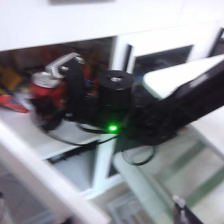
Is the can at pixel (43, 85) less than 19 cm from the gripper's fingertips? Write 1 for yes and 0 for no.
Answer:
0
